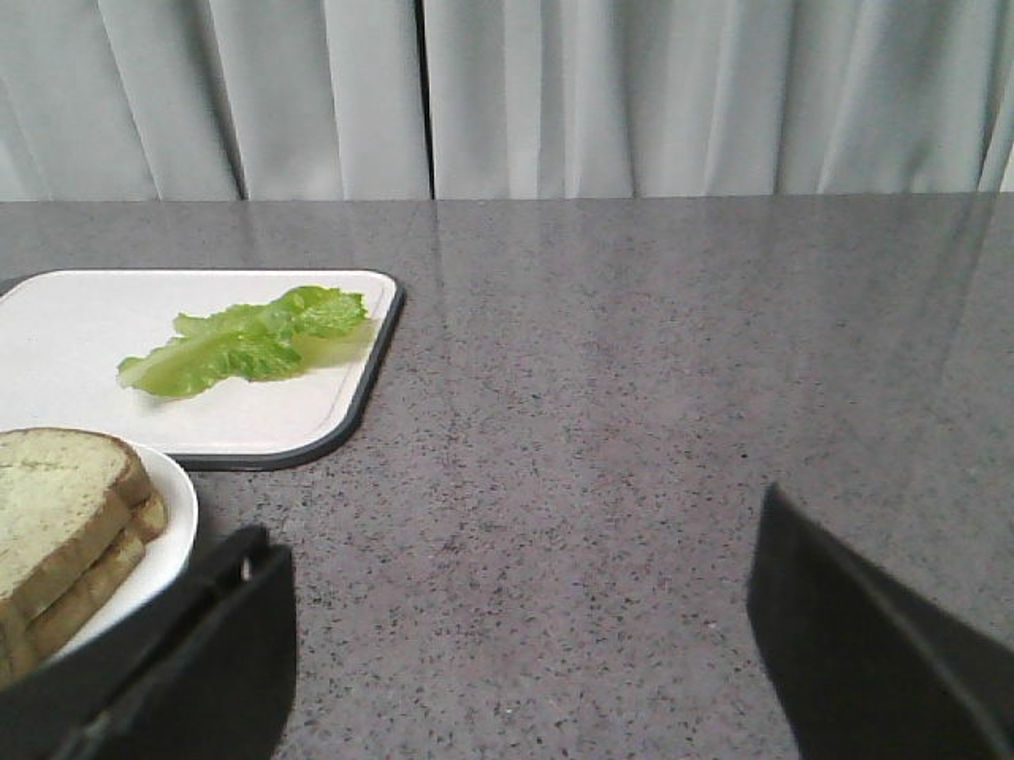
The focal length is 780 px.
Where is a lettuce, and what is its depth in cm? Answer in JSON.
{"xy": [251, 341], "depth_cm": 50.5}
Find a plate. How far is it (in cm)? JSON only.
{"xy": [167, 554], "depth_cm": 36.3}
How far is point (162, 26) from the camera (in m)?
0.709
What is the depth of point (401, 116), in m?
0.748
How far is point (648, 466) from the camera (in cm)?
41.9
